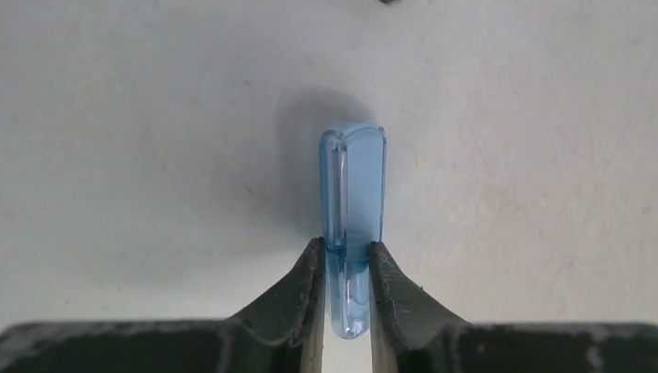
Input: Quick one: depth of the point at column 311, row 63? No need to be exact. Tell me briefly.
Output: Somewhere near 141 millimetres.
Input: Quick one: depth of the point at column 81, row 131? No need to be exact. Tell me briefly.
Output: Somewhere near 127 millimetres.
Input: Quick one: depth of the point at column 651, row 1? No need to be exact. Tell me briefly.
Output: Somewhere near 177 millimetres.
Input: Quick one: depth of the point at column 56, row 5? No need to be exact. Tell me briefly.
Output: Somewhere near 118 millimetres.
